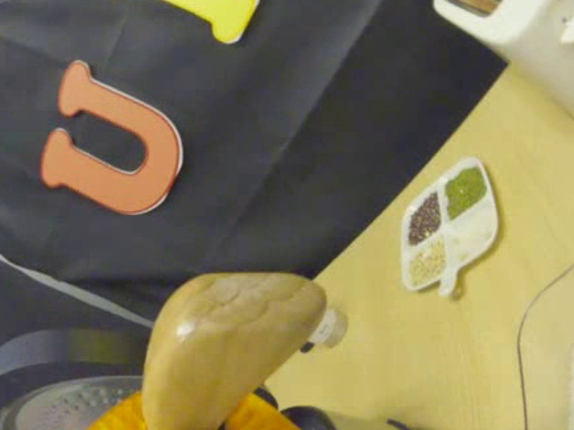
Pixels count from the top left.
depth to the surface at 496,358 (inches)	14
3D dist the surface at 122,203 to the surface at 222,53 (inches)	16
d(the surface at 152,157, the surface at 292,20) (inches)	15
the surface at 152,157 distance from lens (inches)	30
distance from the surface at 463,78 to the surface at 496,358 (inches)	19
farther target (the surface at 463,78, the surface at 259,231)	surface at 259,231
